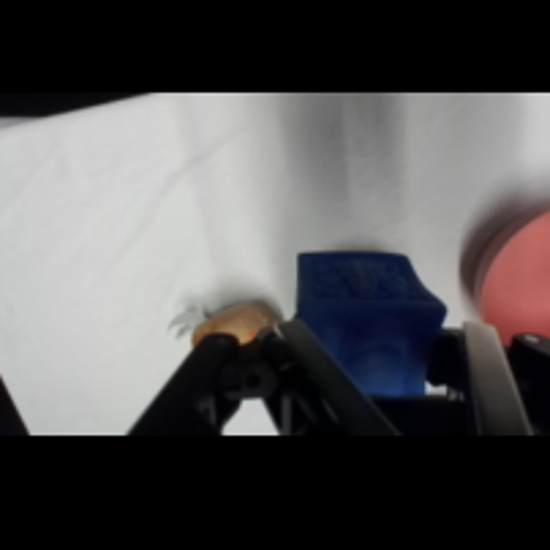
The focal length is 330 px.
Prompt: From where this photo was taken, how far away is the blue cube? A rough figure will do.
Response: Approx. 118 mm

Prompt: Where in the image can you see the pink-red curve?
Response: column 540, row 276

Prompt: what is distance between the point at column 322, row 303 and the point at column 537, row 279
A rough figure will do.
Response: Approx. 353 mm

